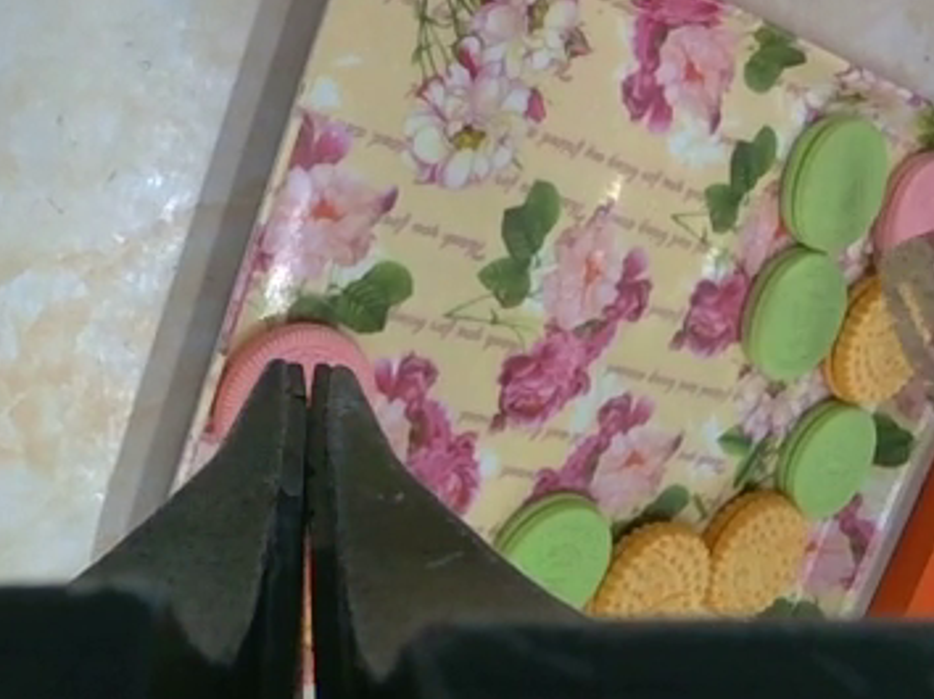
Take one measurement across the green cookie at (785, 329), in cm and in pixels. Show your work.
Real span: about 4.3 cm
Edge pixels: (764, 373), (822, 257)
Apparent span = sqrt((822 - 764)^2 + (373 - 257)^2) = 130 px
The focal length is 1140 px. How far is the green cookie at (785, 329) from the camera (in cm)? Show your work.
Distance from the camera = focal length * real span / apparent span = 1140 * 4.3 / 130 = 37.7 cm
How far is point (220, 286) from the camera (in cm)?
28.6
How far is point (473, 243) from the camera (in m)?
0.314
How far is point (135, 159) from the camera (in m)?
0.266
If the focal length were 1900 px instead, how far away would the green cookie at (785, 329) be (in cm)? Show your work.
Distance from the camera = focal length * real span / apparent span = 1900 * 4.3 / 130 = 62.8 cm
